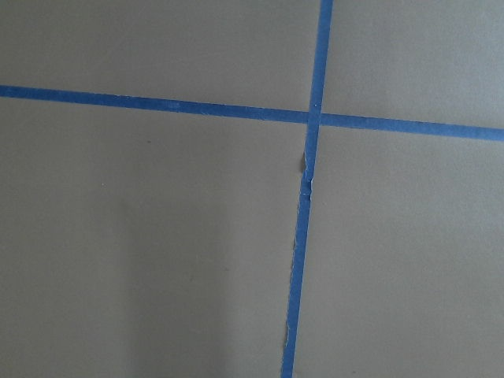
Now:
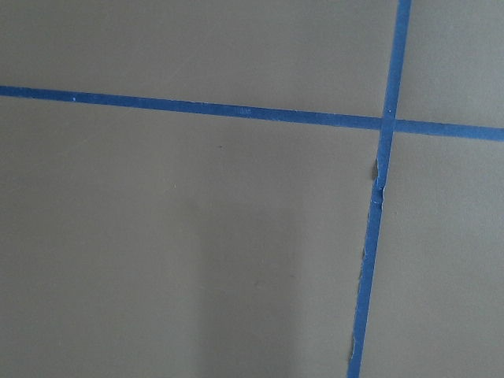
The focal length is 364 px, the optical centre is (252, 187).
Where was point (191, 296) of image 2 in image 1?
[125, 296]
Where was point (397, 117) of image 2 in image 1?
[322, 111]
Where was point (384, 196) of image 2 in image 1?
[312, 188]
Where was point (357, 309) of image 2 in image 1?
[289, 297]
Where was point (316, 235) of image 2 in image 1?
[249, 228]
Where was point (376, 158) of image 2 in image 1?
[304, 151]
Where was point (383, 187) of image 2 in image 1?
[311, 178]
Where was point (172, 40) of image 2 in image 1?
[93, 30]
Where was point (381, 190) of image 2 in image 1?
[309, 181]
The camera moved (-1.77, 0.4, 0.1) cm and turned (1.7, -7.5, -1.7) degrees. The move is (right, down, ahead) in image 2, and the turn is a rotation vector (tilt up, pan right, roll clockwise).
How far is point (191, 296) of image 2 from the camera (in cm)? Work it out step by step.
Match in image 1: (125, 296)
Lens distortion: small
With the camera's turn undone = (125, 296) rotated by (-1.7, 7.5, 1.7) degrees = (172, 301)
Shift in x = 172 - 191 = -19 px
Pixels from centre = 172 - 252 = -80 px
Depth = (focal length * move right - pixels from centre * move ahead) / shift = (364 * (-1.77) - (-80) * 0.1) / (-19) = (-644.28 - (-8)) / (-19) = -636.28 / (-19) = 33.5 cm
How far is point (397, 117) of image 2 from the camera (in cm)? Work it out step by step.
Match in image 1: (322, 111)
Lens distortion: small
With the camera's turn undone = (322, 111) rotated by (-1.7, 7.5, 1.7) degrees = (375, 123)
Shift in x = 375 - 397 = -22 px
Pixels from centre = 375 - 252 = 123 px
Depth = (focal length * move right - pixels from centre * move ahead) / shift = (364 * (-1.77) - 123 * 0.1) / (-22) = (-644.28 - 12.3) / (-22) = -656.58 / (-22) = 29.8 cm
